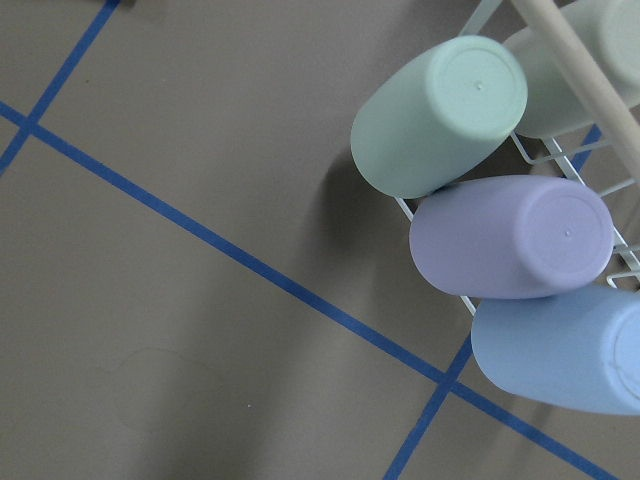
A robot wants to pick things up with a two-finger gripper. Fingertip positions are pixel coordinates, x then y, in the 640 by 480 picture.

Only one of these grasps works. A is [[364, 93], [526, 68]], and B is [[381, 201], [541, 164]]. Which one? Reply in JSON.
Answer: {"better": "A", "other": "slips"}

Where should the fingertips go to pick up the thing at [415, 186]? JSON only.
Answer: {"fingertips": [[422, 45], [446, 186]]}

